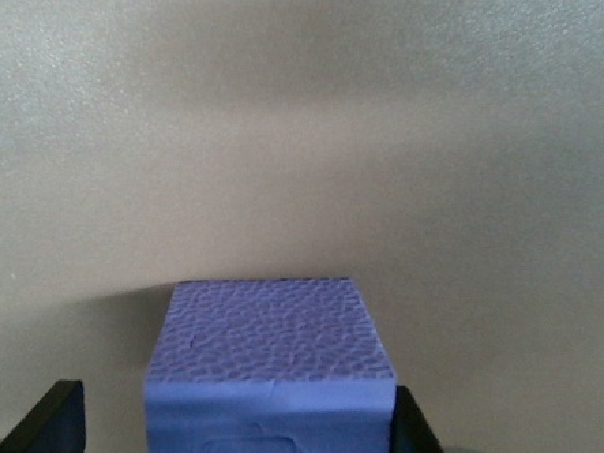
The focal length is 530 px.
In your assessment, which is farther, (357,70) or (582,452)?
(582,452)

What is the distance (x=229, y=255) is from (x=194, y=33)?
2.76 inches

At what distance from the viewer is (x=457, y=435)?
205 millimetres

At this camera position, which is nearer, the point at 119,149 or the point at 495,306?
the point at 119,149

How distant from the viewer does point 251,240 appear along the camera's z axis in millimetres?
173

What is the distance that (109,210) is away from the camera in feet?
0.540

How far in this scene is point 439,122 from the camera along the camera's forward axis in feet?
0.549

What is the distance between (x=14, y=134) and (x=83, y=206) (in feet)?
0.098

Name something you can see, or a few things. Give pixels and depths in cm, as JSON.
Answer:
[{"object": "loose purple block", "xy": [269, 420], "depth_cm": 12.8}]

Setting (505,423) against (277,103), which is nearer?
(277,103)

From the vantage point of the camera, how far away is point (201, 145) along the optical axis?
16.1cm

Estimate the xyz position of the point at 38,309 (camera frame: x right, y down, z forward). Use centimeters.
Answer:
(-8.9, 2.8, 17.2)

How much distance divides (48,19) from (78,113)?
2.8 centimetres

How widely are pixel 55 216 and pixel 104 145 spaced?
0.094 feet

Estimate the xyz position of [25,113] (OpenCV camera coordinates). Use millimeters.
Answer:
(-83, -34, 153)

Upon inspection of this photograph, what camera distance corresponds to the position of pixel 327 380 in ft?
0.423

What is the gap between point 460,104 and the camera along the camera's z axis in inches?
6.54

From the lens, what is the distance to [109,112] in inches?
6.11
